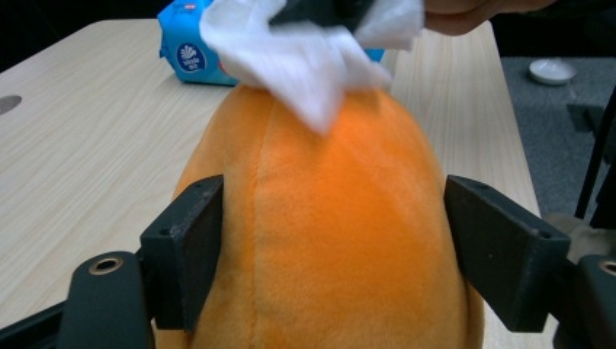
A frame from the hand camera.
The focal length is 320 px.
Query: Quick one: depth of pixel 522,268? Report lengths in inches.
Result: Roughly 2.6 inches from the viewpoint.
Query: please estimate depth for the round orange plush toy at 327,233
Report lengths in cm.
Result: Depth: 7.1 centimeters.
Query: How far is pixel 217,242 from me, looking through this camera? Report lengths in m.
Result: Close to 0.076 meters.
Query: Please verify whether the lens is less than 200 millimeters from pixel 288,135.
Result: yes
